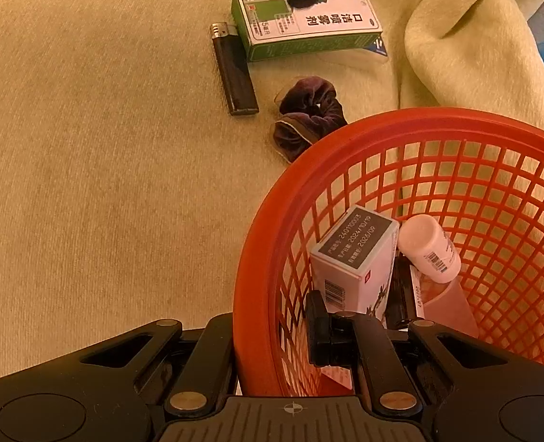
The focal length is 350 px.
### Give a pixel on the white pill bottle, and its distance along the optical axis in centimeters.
430,247, 19.1 centimeters

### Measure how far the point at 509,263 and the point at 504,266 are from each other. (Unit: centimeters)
0.6 centimeters

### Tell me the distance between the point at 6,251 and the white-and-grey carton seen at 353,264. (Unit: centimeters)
18.7 centimeters

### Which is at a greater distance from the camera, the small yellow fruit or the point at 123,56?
not found

